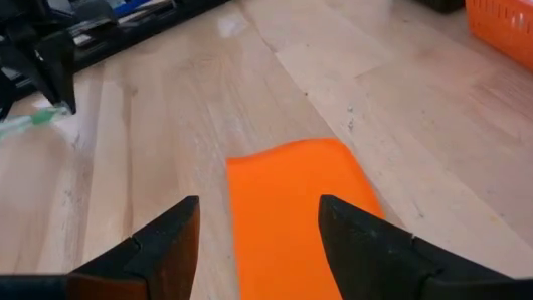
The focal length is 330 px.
(1) Could you estimate how far the orange sheet at (x=280, y=179) is from the fingertips of the gripper?
(A) 225 millimeters
(B) 95 millimeters
(C) 346 millimeters
(D) 147 millimeters
Solution: (D) 147 millimeters
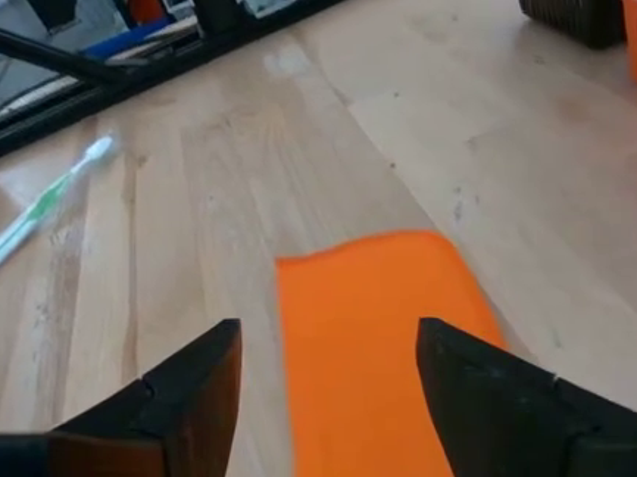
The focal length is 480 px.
(2) Could you estimate how far the orange sheet at (x=359, y=290) is from the fingertips of the gripper?
(A) 145 millimeters
(B) 73 millimeters
Solution: (A) 145 millimeters
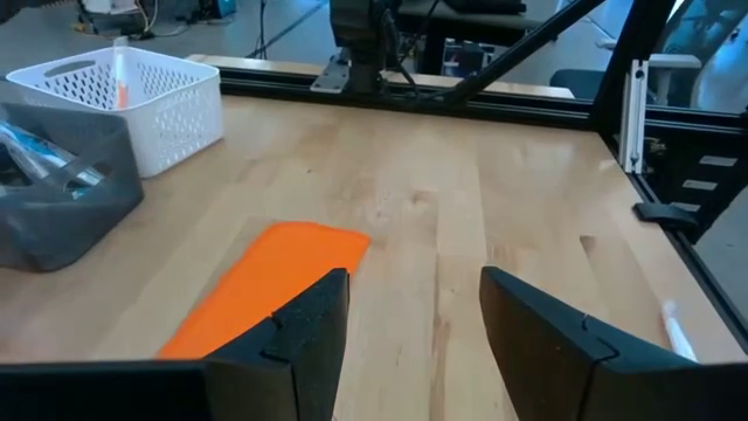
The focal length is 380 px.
(3) Could you estimate how far the grey bin at (x=55, y=222) is from the fingertips of the gripper?
(A) 324 millimeters
(B) 192 millimeters
Solution: (A) 324 millimeters
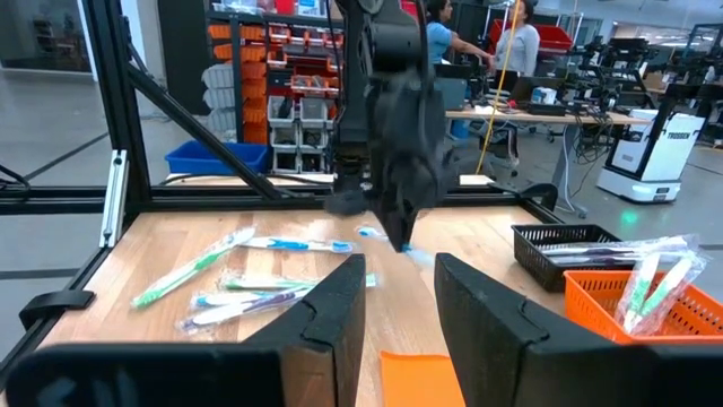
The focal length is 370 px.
(4) Could you estimate how far the orange sheet at (x=420, y=384) is from the fingertips of the gripper?
(A) 422 millimeters
(B) 277 millimeters
Solution: (B) 277 millimeters
